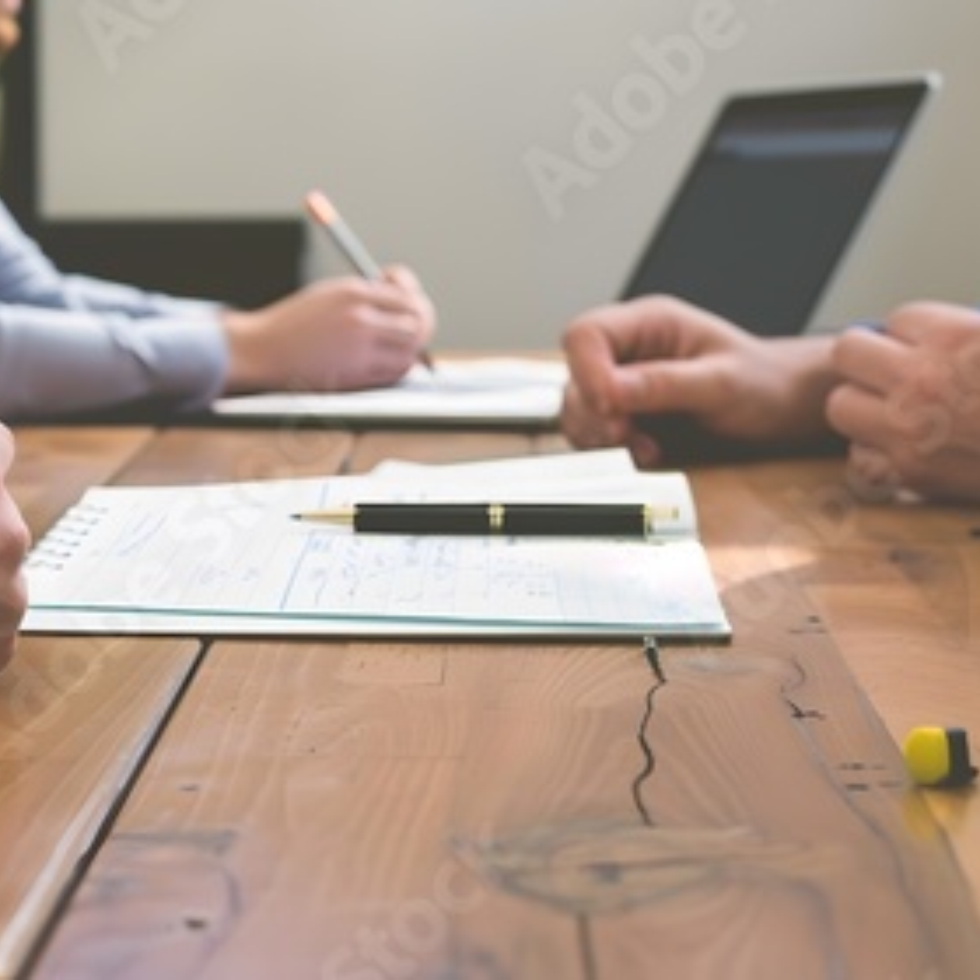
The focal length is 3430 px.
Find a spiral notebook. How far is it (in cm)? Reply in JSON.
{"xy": [372, 572], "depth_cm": 134.7}
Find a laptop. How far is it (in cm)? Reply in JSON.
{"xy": [778, 201], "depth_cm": 206.7}
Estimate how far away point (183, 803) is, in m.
1.083
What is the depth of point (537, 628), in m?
1.266
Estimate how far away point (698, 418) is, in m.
1.703
